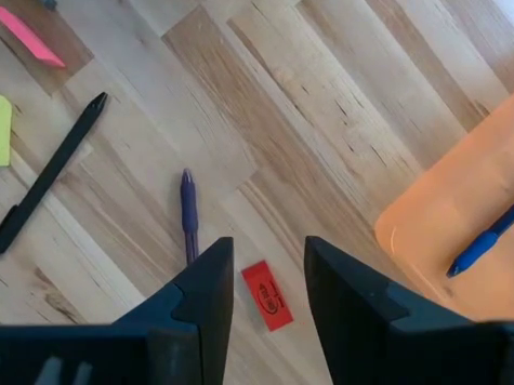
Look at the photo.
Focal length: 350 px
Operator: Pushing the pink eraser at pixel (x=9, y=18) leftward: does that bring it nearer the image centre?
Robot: No
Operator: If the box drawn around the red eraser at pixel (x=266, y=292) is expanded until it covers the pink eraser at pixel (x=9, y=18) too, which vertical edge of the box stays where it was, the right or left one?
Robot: Right
